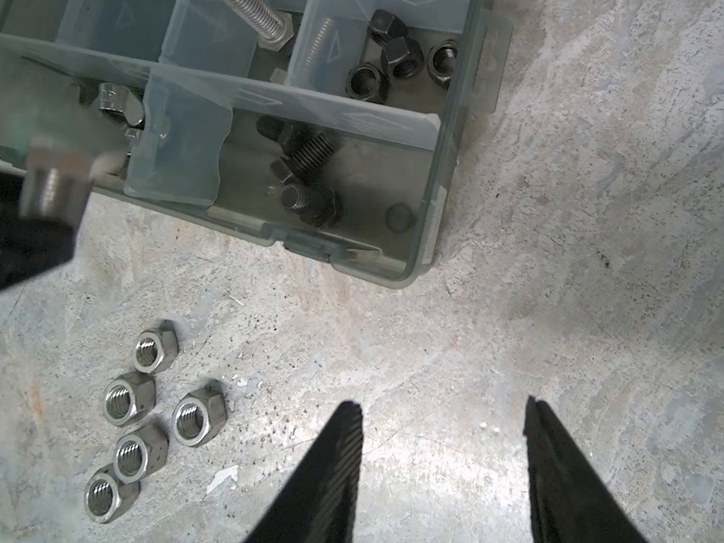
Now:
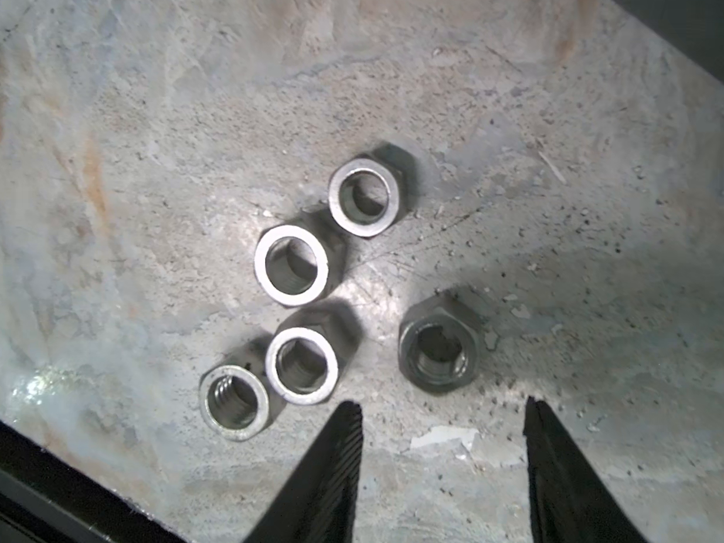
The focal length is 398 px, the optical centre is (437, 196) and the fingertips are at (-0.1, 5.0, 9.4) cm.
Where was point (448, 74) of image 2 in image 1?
[183, 276]
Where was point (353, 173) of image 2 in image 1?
[141, 342]
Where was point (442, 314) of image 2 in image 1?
[192, 399]
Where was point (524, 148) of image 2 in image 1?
[222, 296]
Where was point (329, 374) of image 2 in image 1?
[144, 457]
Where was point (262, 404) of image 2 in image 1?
[114, 490]
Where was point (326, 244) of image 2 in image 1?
[136, 383]
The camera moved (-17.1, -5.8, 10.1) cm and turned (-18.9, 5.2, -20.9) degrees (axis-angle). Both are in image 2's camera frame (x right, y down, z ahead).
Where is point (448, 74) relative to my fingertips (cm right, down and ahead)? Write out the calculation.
Match in image 1: (183, 276)
Lens distortion: small
Without the rotation = (183, 276) rotated by (18.9, -5.2, 20.9) degrees = (133, 35)
Shift in x = 133 - 448 = -315 px
Pixels from centre = 133 - 437 = -304 px
Depth = (focal length × move right - pixels from centre × move ahead) / shift = (398 × (-17.1) - (-304) × 10.1) / (-315) = (-6805.8 - (-3070.4)) / (-315) = -3735.4 / (-315) = 11.9 cm
Right of the camera ≈ 0.3 cm
Down from the camera ≈ -3.4 cm
From the fingertips = (right, down, depth) - fingertips = (0.3, -3.4, 11.9) - (-0.1, 5.0, 9.4) = (0.4, -8.4, 2.5) cm
Would closing now pinch that exact spot? no
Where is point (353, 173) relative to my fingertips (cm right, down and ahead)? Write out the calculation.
Match in image 1: (141, 342)
Lens distortion: small
Without the rotation = (141, 342) rotated by (18.9, -5.2, 20.9) degrees = (77, 87)
Shift in x = 77 - 353 = -276 px
Pixels from centre = 77 - 437 = -360 px
Depth = (focal length × move right - pixels from centre × move ahead) / shift = (398 × (-17.1) - (-360) × 10.1) / (-276) = (-6805.8 - (-3636)) / (-276) = -3169.8 / (-276) = 11.5 cm
Right of the camera = (x - centre x) × depth / focal length = (353 - 437) × 11.5 / 398 = -2.4 cm
Down from the camera = (y - centre y) × depth / focal length = (173 - 196) × 11.5 / 398 = -0.7 cm
From the fingertips = (right, down, depth) - fingertips = (-2.4, -0.7, 11.5) - (-0.1, 5.0, 9.4) = (-2.3, -5.7, 2.1) cm
Would closing now pinch that exact spot? no
